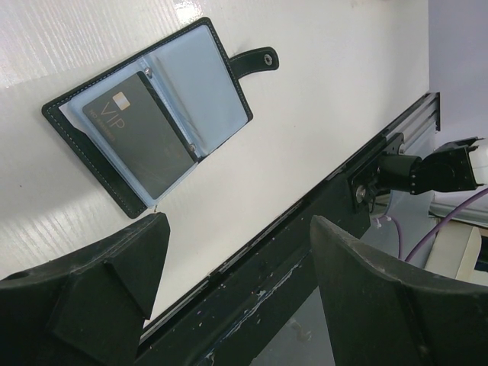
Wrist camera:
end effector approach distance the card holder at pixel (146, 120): 10.1 centimetres
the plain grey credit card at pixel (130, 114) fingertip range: 12.8 centimetres
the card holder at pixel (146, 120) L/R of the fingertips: left
